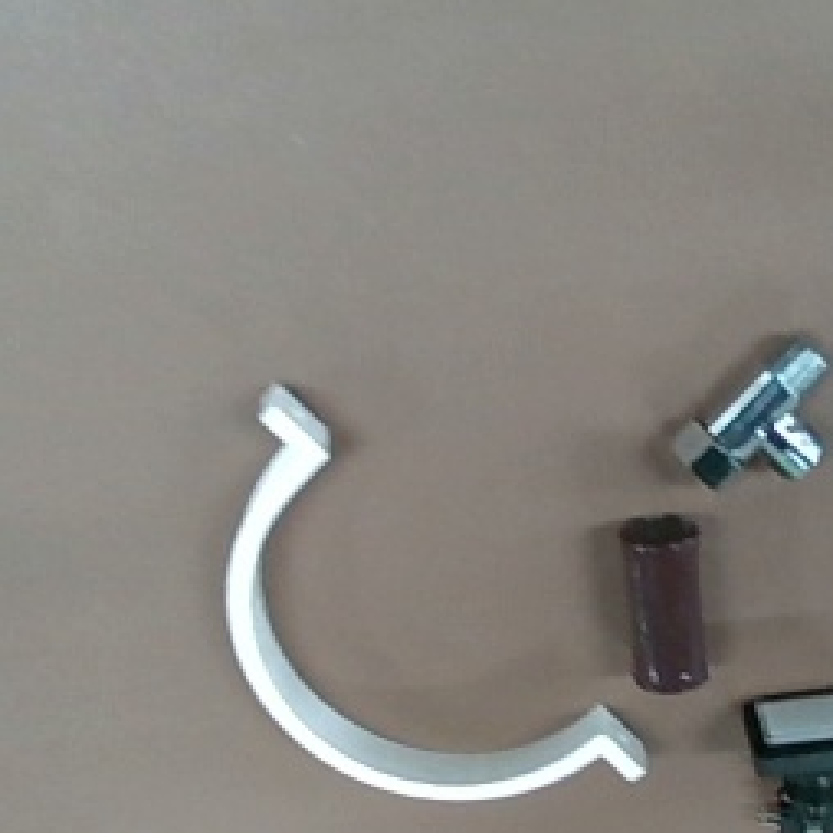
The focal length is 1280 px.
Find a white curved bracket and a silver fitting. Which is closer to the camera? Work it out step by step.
White curved bracket: pixel (421, 772), depth ≈ 50.0 cm
Silver fitting: pixel (755, 424), depth ≈ 44.0 cm
Depths: 44.0 < 50.0
Closer: silver fitting
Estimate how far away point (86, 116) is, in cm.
41.1
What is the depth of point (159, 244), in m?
0.429
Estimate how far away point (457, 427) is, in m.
0.457
